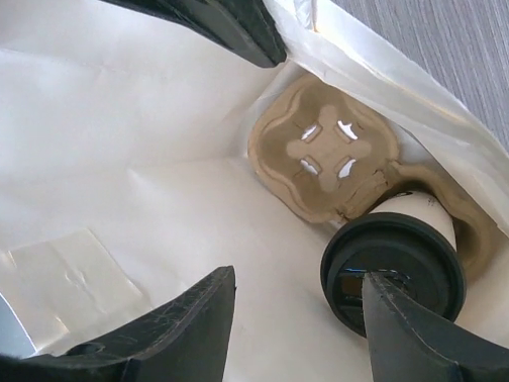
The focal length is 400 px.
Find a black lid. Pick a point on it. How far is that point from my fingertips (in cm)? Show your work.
Where the fingertips would meet: pixel (298, 286), depth ≈ 14.9 cm
Black lid: pixel (397, 246), depth ≈ 22.3 cm
Forward = object depth - fingertip depth = 22.3 - 14.9 = 7.4 cm
Right of the fingertips ≈ 5.4 cm
Down from the fingertips ≈ -1.3 cm
Total distance = √(forward² + right² + down²) = √(7.4² + 5.4² + (-1.3)²) = 9.3 cm
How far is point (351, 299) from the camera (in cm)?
24.3
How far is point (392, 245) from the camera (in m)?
0.224
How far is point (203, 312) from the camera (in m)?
0.106
